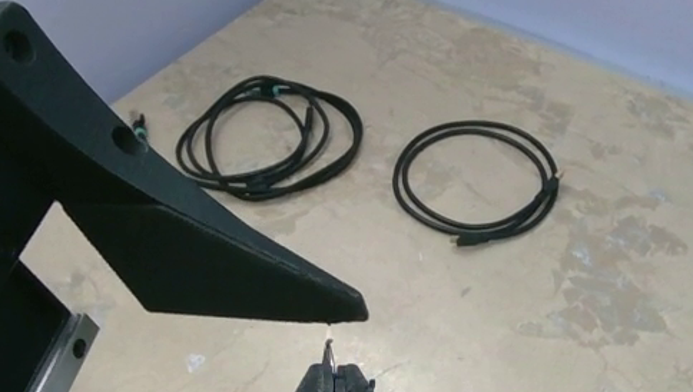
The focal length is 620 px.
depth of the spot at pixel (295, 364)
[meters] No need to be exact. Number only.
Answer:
0.49
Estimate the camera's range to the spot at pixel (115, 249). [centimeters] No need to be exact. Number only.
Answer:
18
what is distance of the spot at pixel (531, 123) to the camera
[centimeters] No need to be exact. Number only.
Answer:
65
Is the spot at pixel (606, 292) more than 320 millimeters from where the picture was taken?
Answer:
yes
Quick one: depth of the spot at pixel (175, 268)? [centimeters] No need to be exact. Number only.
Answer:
18
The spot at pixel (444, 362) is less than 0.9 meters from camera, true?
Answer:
yes
